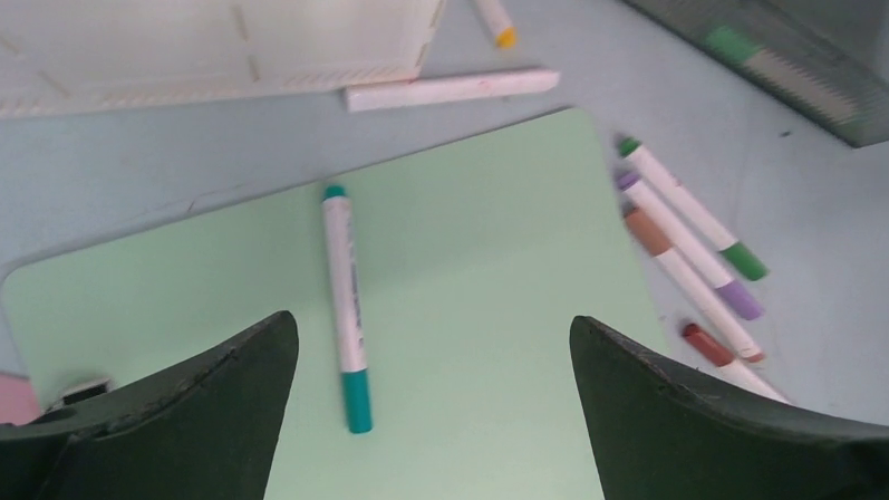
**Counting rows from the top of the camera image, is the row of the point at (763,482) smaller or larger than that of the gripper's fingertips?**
Larger

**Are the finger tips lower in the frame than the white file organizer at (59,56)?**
Yep

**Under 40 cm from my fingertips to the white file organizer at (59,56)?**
Yep

